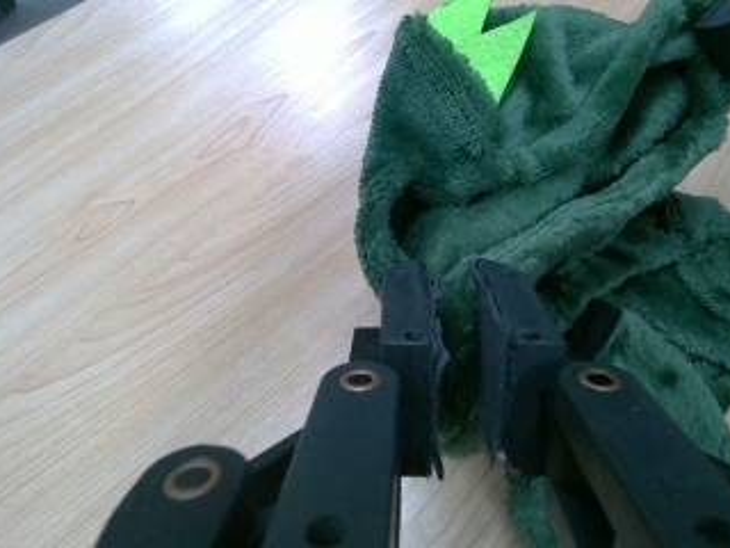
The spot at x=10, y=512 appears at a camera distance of 18.4 centimetres.
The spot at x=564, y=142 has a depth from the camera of 11.2 centimetres.
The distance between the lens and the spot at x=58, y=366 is 21.2 centimetres.
